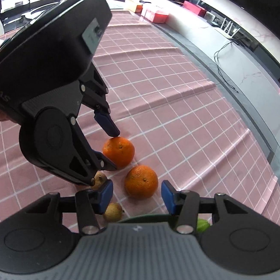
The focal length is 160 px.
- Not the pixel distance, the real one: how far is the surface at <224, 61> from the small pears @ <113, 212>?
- 162.9cm.
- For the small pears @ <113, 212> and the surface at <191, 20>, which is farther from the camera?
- The surface at <191, 20>.
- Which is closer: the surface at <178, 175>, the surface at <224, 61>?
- The surface at <178, 175>.
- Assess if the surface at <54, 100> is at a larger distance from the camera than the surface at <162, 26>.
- No.
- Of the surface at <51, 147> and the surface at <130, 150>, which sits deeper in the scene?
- The surface at <130, 150>.
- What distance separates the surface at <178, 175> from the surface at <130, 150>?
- 9.6cm.
